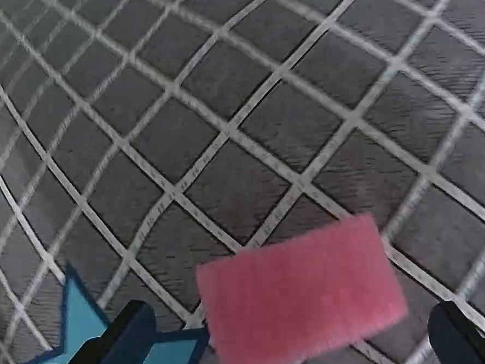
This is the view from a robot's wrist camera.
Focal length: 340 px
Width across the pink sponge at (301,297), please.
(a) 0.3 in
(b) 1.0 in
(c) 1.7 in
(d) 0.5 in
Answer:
(c) 1.7 in
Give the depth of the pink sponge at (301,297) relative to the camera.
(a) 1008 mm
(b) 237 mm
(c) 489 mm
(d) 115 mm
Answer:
(d) 115 mm
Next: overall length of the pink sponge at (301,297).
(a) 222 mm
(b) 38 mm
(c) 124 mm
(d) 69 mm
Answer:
(d) 69 mm
